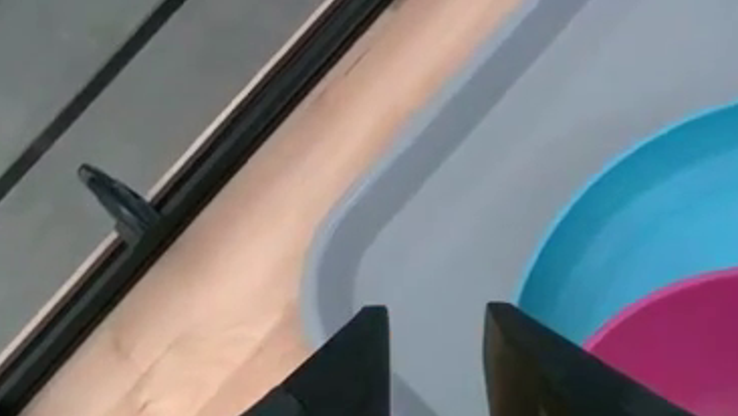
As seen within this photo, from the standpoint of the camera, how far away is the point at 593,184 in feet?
0.931

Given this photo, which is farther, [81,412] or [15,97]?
[15,97]

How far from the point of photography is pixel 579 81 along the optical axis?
13.67 inches

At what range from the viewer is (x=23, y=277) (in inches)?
68.25

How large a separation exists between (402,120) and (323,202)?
66mm

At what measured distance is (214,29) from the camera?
1.847 meters

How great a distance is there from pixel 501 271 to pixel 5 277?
178.5cm

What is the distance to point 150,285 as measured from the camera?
400 mm

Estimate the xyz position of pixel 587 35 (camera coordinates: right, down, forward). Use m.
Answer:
(0.120, -0.094, 0.357)

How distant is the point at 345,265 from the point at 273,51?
4.785 feet

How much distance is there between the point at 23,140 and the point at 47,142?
0.107 meters

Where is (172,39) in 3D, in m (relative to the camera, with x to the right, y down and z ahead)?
(-0.566, -0.485, 1.900)

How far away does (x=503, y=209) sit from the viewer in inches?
13.17

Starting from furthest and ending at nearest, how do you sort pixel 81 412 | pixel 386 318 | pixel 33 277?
pixel 33 277 > pixel 81 412 > pixel 386 318

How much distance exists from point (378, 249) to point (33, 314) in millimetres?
1586

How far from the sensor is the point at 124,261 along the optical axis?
1.293ft

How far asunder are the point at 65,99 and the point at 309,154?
1.826 meters

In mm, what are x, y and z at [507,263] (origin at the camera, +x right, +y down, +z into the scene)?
(68, 27, 321)

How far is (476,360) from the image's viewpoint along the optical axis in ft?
1.011

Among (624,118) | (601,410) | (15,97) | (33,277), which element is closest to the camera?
(601,410)

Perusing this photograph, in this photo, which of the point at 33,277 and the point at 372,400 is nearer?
the point at 372,400

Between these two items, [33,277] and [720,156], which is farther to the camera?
[33,277]

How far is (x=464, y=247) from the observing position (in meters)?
0.333
